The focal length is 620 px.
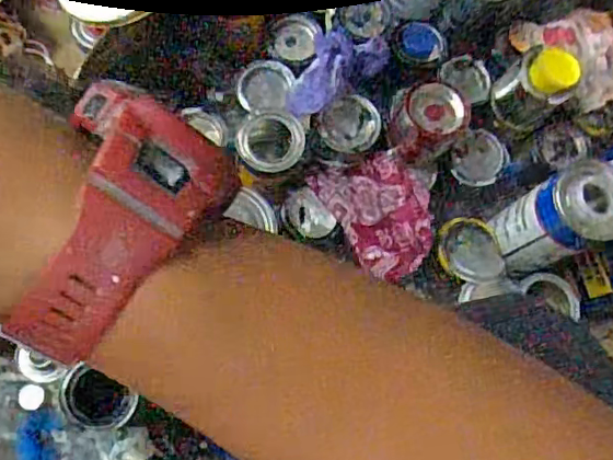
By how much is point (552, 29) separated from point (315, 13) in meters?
0.301

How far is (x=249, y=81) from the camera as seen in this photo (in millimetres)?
736

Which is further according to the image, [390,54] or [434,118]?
[390,54]

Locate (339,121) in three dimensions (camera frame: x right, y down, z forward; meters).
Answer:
(0.039, -0.127, 0.724)

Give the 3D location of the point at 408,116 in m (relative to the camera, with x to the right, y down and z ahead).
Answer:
(0.116, -0.129, 0.711)

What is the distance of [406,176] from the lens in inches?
28.36

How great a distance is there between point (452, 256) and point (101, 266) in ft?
1.944

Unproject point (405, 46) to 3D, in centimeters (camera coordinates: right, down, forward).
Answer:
(12.3, -22.8, 77.8)

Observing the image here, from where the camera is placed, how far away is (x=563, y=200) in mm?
614

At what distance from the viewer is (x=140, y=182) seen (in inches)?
6.17

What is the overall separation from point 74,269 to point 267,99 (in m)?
0.609

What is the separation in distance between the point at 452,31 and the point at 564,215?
0.972 ft

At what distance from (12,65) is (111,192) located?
2.325 ft

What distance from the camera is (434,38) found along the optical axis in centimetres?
78.4

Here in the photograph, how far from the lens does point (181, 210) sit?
0.162 meters

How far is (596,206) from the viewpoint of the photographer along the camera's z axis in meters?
0.629

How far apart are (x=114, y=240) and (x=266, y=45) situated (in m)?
0.649

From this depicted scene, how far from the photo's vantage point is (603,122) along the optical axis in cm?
77.7

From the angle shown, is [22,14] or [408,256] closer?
[408,256]

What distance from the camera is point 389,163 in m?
0.723

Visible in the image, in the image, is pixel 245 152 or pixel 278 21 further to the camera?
pixel 278 21
